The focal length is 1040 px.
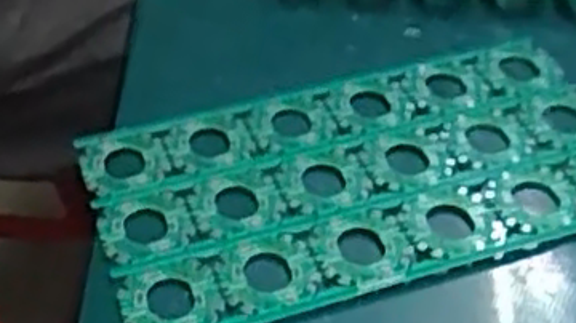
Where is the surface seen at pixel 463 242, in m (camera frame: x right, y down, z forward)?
(0.062, 0.029, 0.367)

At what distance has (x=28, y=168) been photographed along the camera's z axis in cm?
77.3

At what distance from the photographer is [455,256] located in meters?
0.362

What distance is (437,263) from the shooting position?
360mm

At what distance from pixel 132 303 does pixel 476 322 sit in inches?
4.53

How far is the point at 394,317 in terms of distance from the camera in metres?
0.343

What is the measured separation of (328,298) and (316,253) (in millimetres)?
22

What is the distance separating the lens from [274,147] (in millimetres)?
419

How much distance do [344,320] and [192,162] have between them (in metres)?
0.102

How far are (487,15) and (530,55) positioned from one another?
4.4 cm

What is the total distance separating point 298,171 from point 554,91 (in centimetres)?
12.2

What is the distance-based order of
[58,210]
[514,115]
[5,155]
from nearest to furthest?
[514,115], [5,155], [58,210]

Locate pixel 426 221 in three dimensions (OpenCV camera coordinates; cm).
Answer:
(5.1, 2.2, 37.7)

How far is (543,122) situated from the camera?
16.81 inches

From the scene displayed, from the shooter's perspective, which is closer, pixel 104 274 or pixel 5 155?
pixel 104 274

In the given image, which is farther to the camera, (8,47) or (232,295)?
(8,47)

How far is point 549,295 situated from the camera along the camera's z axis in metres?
0.346

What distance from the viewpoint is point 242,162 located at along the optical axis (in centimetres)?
41.0

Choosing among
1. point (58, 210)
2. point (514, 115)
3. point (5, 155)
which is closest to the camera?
point (514, 115)

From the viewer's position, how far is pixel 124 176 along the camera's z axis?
40.4 cm

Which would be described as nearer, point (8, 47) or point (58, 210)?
point (8, 47)

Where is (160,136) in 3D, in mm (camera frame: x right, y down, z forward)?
(-51, -10, 423)

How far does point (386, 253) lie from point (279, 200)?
0.049m
